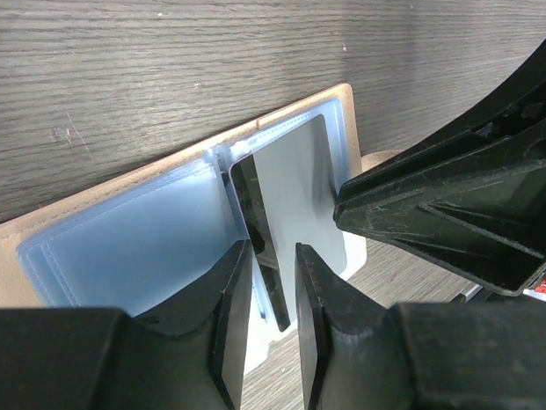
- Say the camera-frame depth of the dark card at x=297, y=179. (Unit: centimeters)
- approximately 16.3cm
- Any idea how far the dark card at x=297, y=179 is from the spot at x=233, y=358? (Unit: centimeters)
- approximately 9.0cm
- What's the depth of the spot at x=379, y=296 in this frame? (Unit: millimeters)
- approximately 249mm
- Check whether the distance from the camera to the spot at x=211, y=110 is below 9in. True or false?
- true
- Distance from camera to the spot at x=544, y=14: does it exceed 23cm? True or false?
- true
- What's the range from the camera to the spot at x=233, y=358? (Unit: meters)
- approximately 0.088m
